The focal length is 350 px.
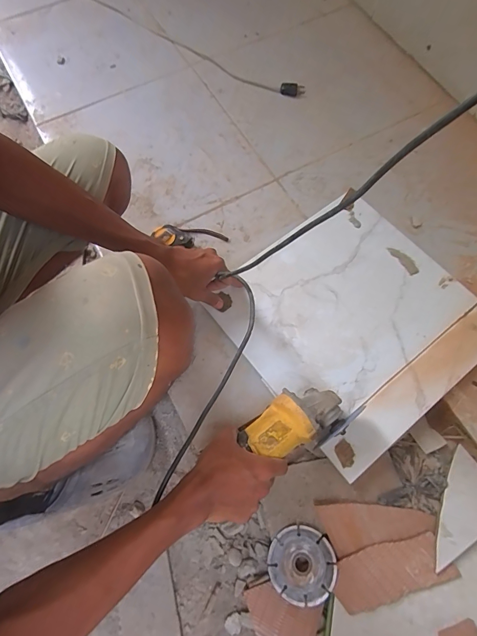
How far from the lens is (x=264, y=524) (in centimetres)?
54.8

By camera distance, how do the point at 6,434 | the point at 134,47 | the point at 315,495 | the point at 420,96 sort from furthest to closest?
the point at 134,47 > the point at 420,96 > the point at 315,495 > the point at 6,434

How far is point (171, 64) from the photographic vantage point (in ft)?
3.005

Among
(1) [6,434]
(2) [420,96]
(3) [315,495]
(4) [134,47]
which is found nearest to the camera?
(1) [6,434]

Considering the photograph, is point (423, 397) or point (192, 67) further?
point (192, 67)

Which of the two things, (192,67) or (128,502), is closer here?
(128,502)

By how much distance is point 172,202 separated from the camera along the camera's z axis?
0.740 metres

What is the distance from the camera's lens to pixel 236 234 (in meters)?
0.713

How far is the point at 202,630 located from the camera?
0.504m

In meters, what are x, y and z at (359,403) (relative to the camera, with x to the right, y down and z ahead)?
(0.199, 0.141, 0.576)

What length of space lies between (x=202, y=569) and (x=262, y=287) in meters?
0.470

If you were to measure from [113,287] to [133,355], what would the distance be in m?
0.053

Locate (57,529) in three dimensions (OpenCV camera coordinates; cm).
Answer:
(-29.5, 34.5, 56.8)

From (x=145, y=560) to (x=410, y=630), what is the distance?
401mm

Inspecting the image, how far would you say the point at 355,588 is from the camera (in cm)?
50.4

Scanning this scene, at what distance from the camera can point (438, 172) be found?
0.772 m

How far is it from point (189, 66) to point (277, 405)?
0.909 metres

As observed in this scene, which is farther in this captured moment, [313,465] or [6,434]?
[313,465]

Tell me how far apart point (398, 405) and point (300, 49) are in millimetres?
946

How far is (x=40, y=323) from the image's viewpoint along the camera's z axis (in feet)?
0.837

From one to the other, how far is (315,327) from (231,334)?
0.494 ft

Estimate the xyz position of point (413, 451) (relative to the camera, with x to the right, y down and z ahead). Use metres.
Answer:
(0.306, 0.233, 0.607)

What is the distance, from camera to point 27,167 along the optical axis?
40.9cm
